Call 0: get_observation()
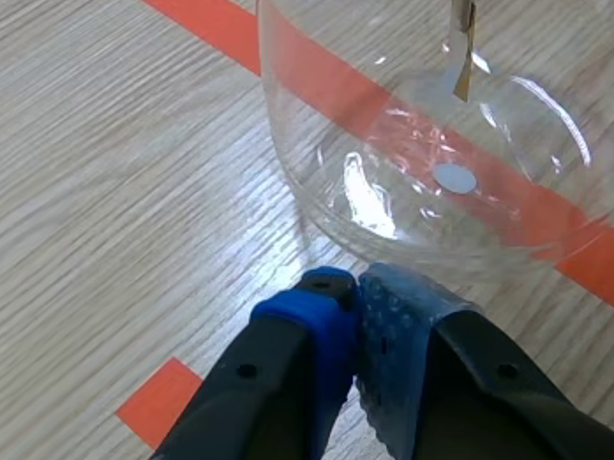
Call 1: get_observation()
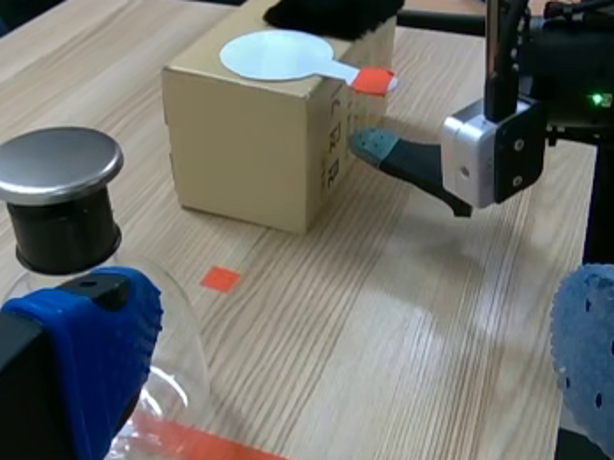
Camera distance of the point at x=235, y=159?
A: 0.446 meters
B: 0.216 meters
A
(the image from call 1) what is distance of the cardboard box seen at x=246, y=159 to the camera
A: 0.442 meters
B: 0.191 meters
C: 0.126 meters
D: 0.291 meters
A
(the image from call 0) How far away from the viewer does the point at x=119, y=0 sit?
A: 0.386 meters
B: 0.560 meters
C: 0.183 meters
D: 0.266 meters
D
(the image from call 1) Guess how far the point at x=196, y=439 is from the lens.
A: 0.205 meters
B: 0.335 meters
B
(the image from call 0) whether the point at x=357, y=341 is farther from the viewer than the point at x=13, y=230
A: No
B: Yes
A
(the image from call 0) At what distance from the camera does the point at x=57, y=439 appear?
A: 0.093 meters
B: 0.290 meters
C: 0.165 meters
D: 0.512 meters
C
